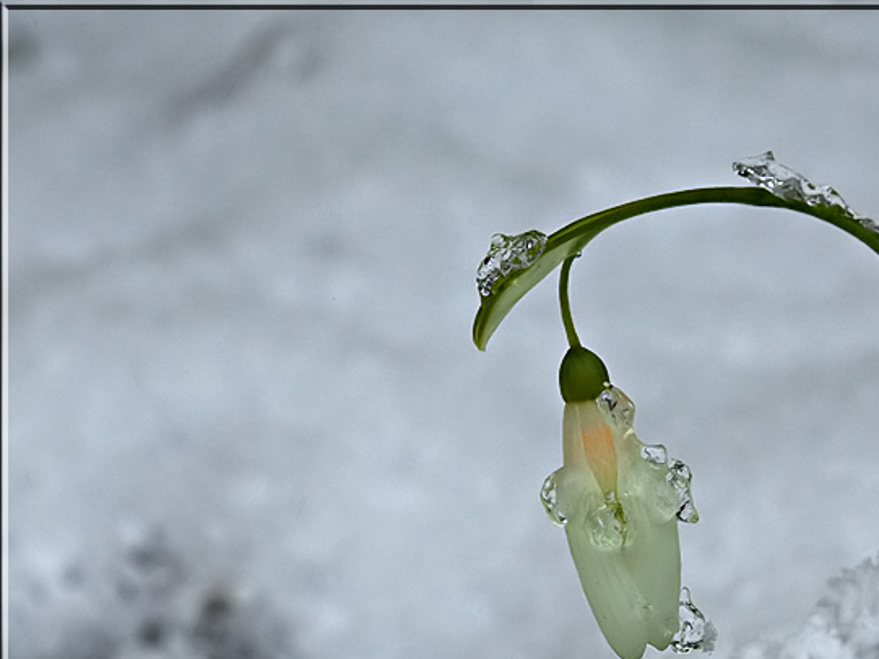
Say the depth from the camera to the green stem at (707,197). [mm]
I'd say 157 mm.

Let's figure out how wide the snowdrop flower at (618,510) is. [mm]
roughly 11 mm

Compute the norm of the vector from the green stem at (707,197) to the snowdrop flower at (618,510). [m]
That's roughly 0.026 m.

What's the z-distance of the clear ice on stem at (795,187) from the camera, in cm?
Maybe 15.7 cm.

